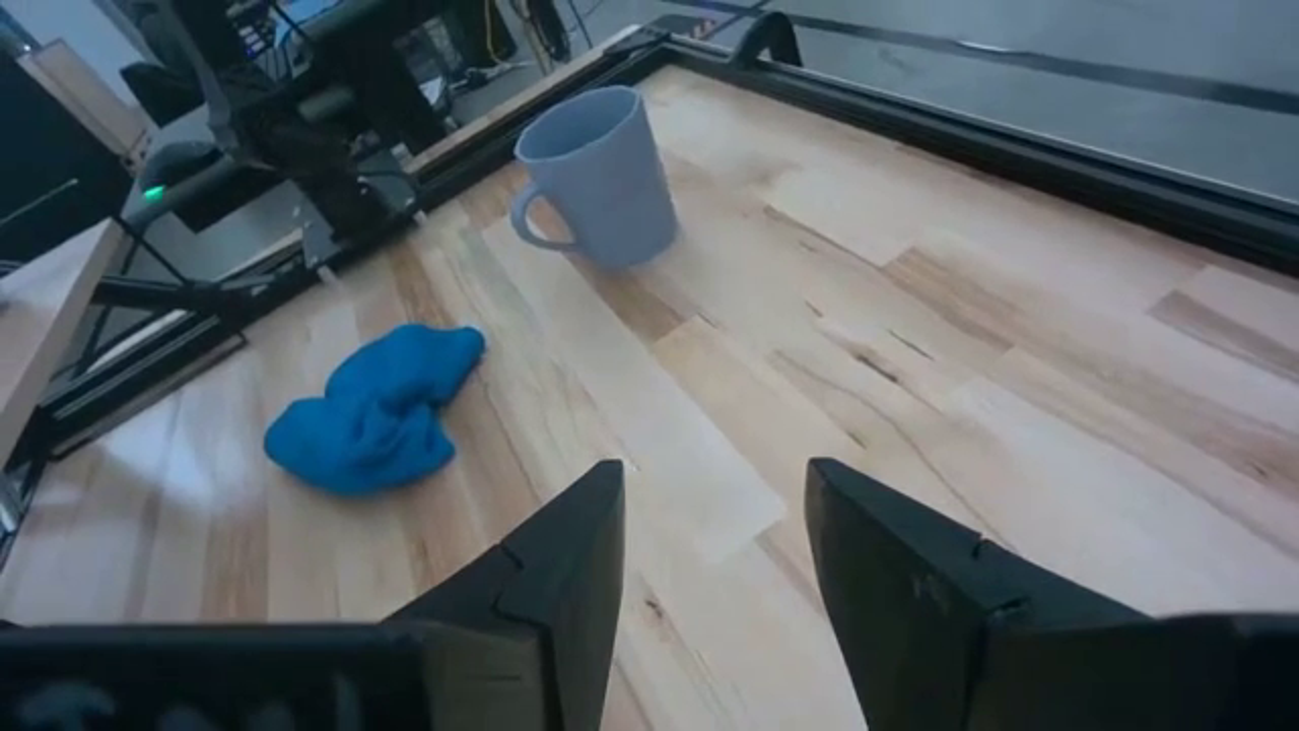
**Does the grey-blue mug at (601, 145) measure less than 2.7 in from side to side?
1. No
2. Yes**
1.

